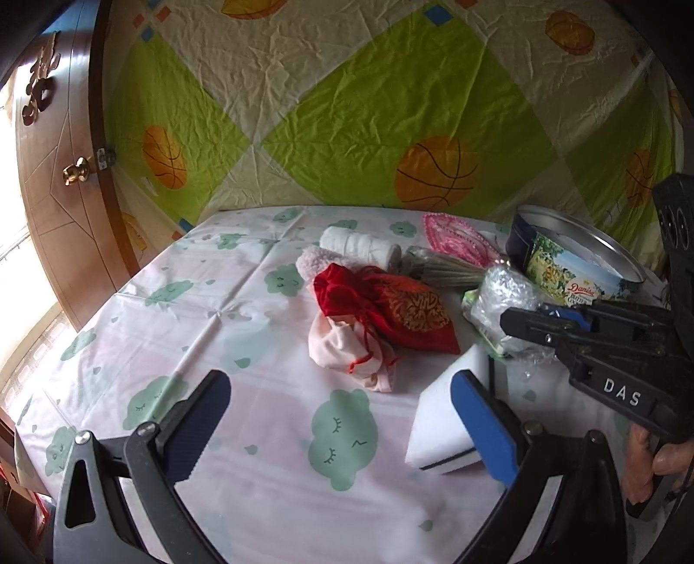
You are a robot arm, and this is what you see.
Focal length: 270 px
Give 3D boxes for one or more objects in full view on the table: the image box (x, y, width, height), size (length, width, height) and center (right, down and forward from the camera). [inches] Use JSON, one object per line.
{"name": "light pink drawstring pouch", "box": [308, 312, 88, 80], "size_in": [2.6, 1.4, 1.8], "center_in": [0.1, 1.8, 7.2]}

